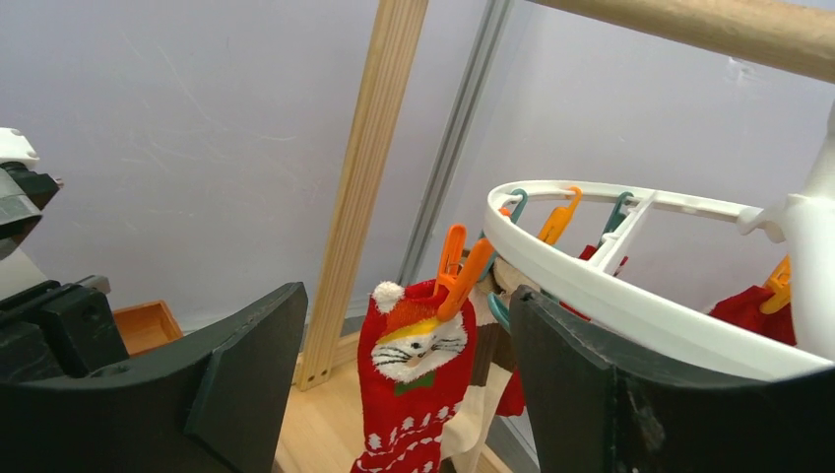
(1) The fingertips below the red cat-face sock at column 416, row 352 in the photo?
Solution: No.
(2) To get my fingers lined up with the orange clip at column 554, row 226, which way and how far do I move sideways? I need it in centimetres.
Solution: It comes to 12.6 centimetres to the right.
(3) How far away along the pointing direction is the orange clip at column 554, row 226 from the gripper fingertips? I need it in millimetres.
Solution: The orange clip at column 554, row 226: 162 millimetres.
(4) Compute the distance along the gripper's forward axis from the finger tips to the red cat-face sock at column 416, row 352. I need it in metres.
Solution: Approximately 0.036 metres.
